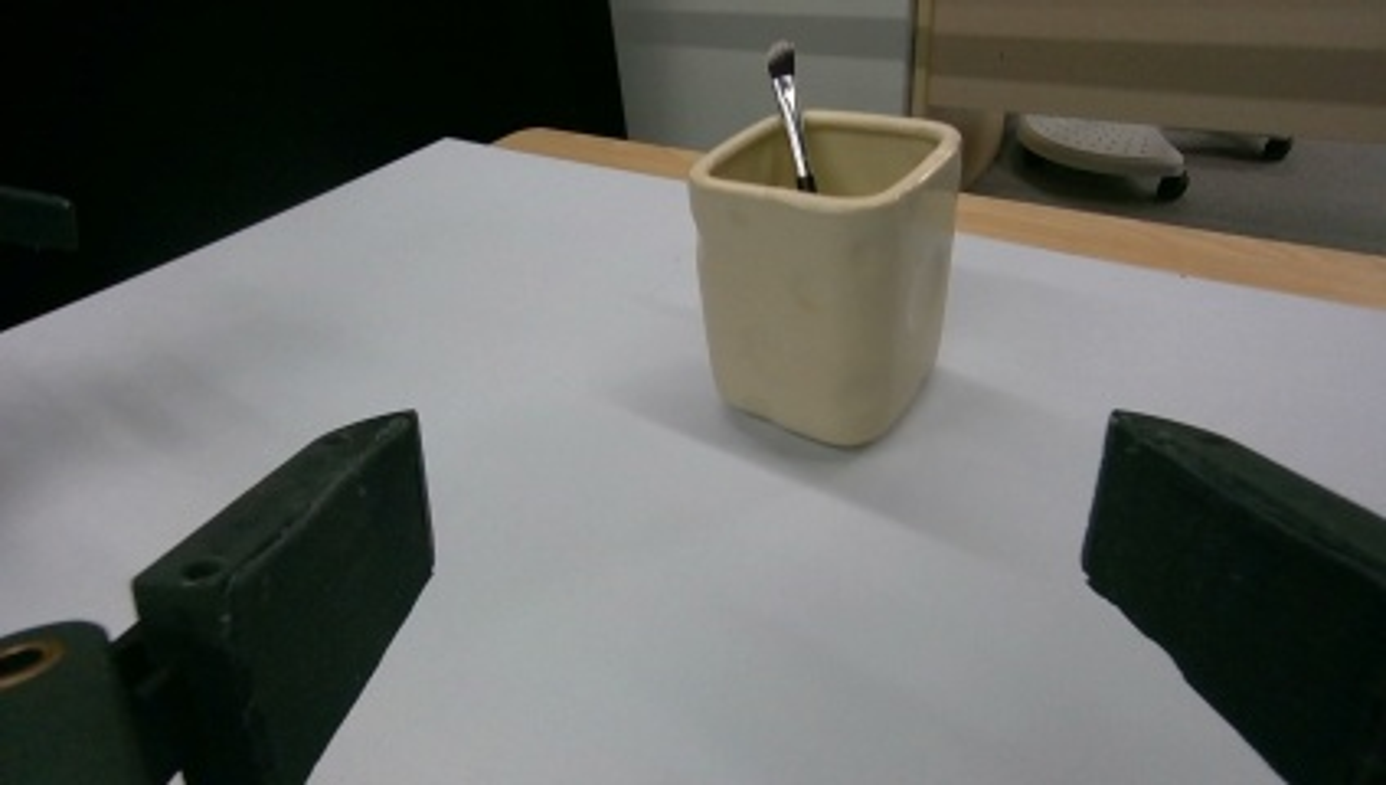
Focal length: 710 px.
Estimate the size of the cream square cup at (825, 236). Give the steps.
Actual size ≈ 12.7 cm
Endpoints: (750, 414), (877, 116)
Size in the image = √((877 - 750)² + (414 - 116)²) = 324 px
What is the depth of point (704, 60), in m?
1.588
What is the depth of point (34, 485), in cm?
33.1
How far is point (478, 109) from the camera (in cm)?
136.8
